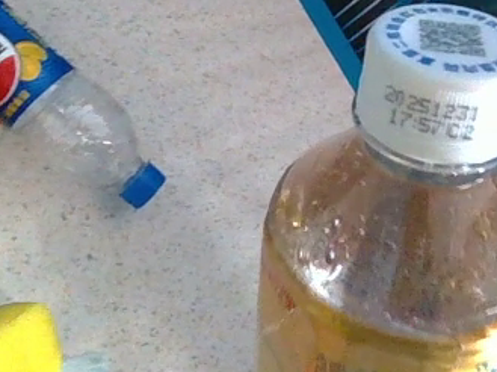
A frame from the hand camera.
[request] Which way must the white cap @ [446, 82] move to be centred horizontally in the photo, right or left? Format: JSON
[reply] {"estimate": "left"}
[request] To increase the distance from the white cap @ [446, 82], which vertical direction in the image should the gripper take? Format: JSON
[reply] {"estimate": "down"}
